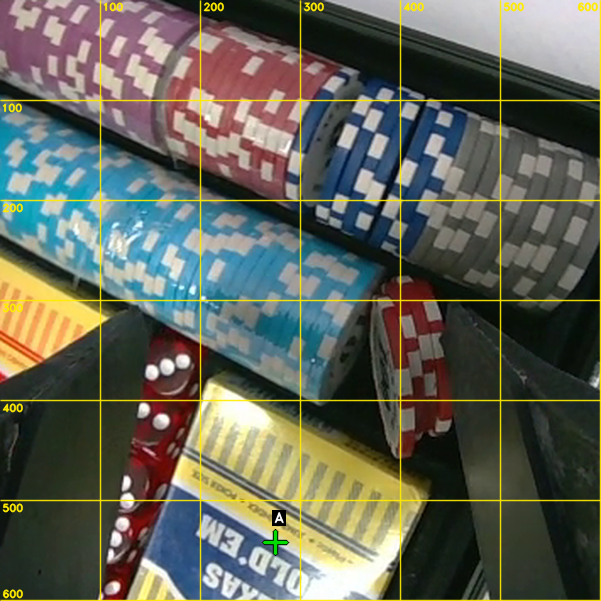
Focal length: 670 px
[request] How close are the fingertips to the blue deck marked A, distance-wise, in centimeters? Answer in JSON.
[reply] {"estimate_cm": 6.8}
